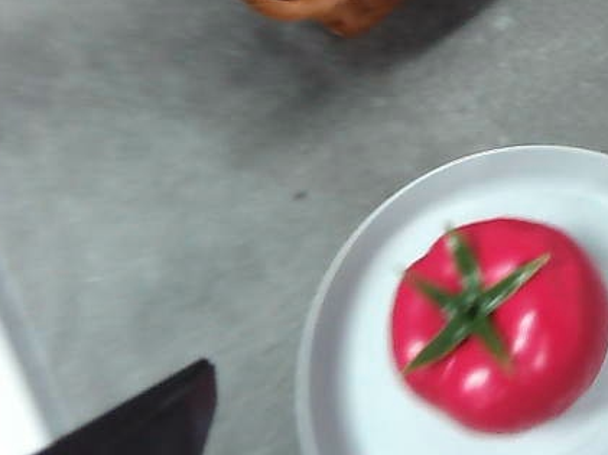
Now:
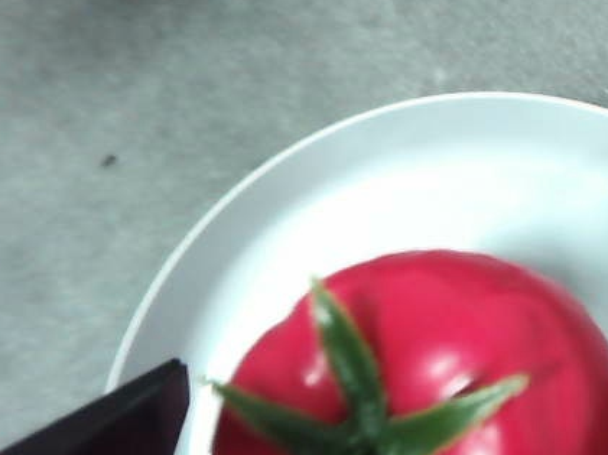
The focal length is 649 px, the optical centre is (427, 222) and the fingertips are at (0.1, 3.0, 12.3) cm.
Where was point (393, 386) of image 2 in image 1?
[486, 273]
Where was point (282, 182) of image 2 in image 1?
[412, 199]
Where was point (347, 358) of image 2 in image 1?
[464, 262]
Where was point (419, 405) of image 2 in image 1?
[498, 280]
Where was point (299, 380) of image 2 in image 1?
[441, 273]
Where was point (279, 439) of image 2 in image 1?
[432, 300]
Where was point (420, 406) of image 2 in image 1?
[499, 280]
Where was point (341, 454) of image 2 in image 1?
[464, 301]
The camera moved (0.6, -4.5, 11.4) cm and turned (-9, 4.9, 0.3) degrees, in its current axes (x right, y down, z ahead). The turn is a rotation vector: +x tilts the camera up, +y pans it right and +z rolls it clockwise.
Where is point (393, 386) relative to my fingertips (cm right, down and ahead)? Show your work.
Match in image 1: (486, 273)
Lens distortion: small
Without the rotation = (486, 273) rotated by (9, -4.9, -0.3) degrees = (430, 171)
Shift in y = 171 − 386 = -215 px
Pixels from centre = 171 − 222 = -51 px
Depth = (focal length × move down − pixels from centre × move ahead) / shift = (649 × (-4.5) − (-51) × 11.4) / (-215) = (-2920.5 − (-581.4)) / (-215) = -2339.1 / (-215) = 10.9 cm
Right of the camera = (x − centre x) × depth / focal length = (393 − 427) × 10.9 / 649 = -0.6 cm
Down from the camera = (y − centre y) × depth / focal length = (386 − 222) × 10.9 / 649 = 2.8 cm
From the fingertips = (right, down, depth) − fingertips = (-0.6, 2.8, 10.9) − (0.1, 3.0, 12.3) = (-0.7, -0.2, -1.4) cm
Would the fingertips close on that exact spot? yes
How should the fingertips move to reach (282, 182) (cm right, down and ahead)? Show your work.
Match in image 1: (412, 199)
Lens distortion: small
Without the rotation = (412, 199) rotated by (9, -4.9, -0.3) degrees = (355, 95)
Shift in y = 95 − 182 = -87 px
Pixels from centre = 95 − 222 = -127 px
Depth = (focal length × move down − pixels from centre × move ahead) / shift = (649 × (-4.5) − (-127) × 11.4) / (-87) = (-2920.5 − (-1447.8)) / (-87) = -1472.7 / (-87) = 16.9 cm
Right of the camera = (x − centre x) × depth / focal length = (282 − 427) × 16.9 / 649 = -3.8 cm
Down from the camera = (y − centre y) × depth / focal length = (182 − 222) × 16.9 / 649 = -1.0 cm
From the fingertips = (right, down, depth) − fingertips = (-3.8, -1.0, 16.9) − (0.1, 3.0, 12.3) = (-3.9, -4.0, 4.6) cm
Would the fingertips close on that exact spot? no
